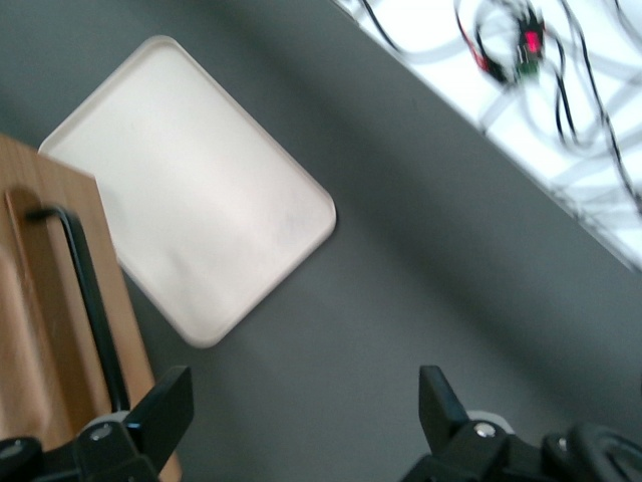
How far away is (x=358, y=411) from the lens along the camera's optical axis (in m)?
0.506

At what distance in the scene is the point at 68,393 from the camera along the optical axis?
0.247 meters

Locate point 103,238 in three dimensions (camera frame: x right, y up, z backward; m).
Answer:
(-0.217, 0.003, -0.375)

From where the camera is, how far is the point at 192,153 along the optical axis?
54.5 centimetres

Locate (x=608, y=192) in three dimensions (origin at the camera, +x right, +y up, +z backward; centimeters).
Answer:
(37.3, 6.5, -50.5)

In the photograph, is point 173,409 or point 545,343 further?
point 545,343

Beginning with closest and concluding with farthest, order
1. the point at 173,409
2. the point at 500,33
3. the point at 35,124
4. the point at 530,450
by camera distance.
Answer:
1. the point at 530,450
2. the point at 173,409
3. the point at 500,33
4. the point at 35,124

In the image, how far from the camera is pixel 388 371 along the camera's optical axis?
1.665 ft

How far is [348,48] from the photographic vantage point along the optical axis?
1.772ft

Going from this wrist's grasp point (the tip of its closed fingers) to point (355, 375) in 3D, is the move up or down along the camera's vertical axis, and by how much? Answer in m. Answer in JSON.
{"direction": "down", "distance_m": 0.123}

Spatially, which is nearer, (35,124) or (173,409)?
(173,409)

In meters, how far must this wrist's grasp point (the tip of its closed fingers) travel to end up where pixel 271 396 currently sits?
0.397

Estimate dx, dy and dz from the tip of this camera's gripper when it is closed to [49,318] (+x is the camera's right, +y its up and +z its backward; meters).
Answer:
(-0.173, 0.002, -0.098)

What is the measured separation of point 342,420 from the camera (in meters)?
0.507

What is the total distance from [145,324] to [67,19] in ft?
1.528

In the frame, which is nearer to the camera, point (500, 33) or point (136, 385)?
point (136, 385)

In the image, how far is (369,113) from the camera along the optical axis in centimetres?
53.3

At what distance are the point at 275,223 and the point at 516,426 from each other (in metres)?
0.409

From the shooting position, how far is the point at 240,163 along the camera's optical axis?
1.770 ft

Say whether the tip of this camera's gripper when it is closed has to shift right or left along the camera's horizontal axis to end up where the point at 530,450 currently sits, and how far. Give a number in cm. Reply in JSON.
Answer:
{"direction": "right", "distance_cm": 6.1}

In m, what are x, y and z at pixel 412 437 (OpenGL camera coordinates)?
(0.113, -0.254, -0.499)

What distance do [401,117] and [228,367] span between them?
414mm

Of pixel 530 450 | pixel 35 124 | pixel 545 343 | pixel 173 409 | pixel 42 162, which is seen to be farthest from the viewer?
pixel 35 124

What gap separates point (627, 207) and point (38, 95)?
0.838 m

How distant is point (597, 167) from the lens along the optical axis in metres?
0.508

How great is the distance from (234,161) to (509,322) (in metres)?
0.428

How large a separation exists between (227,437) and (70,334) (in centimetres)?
32.2
